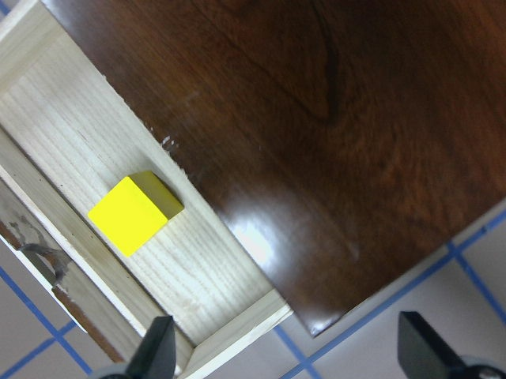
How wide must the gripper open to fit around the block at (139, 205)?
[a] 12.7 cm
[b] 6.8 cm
[b] 6.8 cm
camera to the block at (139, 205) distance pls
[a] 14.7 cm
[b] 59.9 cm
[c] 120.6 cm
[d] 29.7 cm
[d] 29.7 cm
